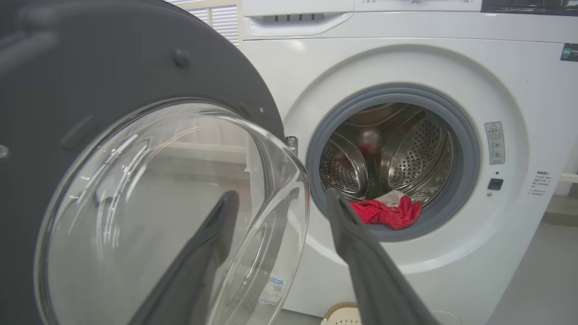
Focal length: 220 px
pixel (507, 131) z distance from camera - 15.1 inches
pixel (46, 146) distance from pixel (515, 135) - 24.3 inches
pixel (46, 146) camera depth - 5.1 inches
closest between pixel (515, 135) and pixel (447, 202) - pixel (515, 135)
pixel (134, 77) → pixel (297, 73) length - 12.0 inches
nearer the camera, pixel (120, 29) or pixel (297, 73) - pixel (120, 29)
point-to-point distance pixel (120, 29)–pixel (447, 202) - 22.7 inches
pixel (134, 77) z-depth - 6.7 inches
